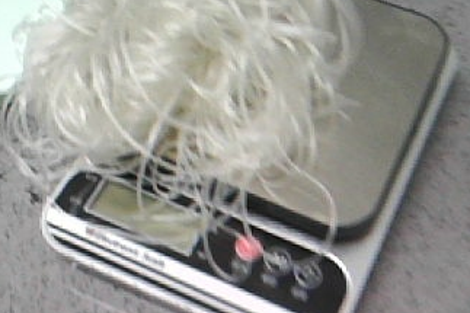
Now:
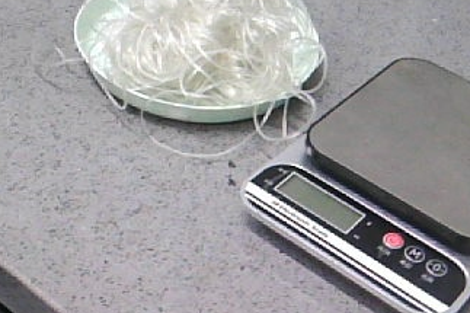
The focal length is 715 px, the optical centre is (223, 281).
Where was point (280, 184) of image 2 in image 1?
[91, 199]
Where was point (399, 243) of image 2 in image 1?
[256, 251]
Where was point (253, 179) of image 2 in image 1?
[56, 200]
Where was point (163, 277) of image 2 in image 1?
out of view
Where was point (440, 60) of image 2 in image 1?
out of view
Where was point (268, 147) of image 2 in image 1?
hidden
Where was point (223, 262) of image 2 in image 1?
out of view
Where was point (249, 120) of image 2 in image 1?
hidden
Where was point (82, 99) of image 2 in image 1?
out of view
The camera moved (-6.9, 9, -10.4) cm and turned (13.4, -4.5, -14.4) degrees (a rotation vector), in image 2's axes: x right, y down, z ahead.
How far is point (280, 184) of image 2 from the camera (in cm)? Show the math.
In image 1: (91, 199)
Lens distortion: small
Corrected for the turn = (91, 199) rotated by (-13.4, 4.5, 14.4) degrees = (152, 342)
Disparity in y = 342 − 184 = 158 px
Pixels from centre = 342 − 281 = 61 px
Depth = (focal length × move down − pixels from centre × move ahead) ÷ disparity = (715 × 9 − 61 × (-10.4)) ÷ 158 = (6435 − (-634.4)) ÷ 158 = 7069.4 ÷ 158 = 44.7 cm
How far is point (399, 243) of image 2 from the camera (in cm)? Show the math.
In image 1: (256, 251)
Lens distortion: small
Corrected for the turn = (256, 251) rotated by (-13.4, 4.5, 14.4) degrees = (299, 435)
Disparity in y = 435 − 243 = 192 px
Pixels from centre = 435 − 281 = 154 px
Depth = (focal length × move down − pixels from centre × move ahead) ÷ disparity = (715 × 9 − 154 × (-10.4)) ÷ 192 = (6435 − (-1601.6)) ÷ 192 = 8036.6 ÷ 192 = 41.9 cm
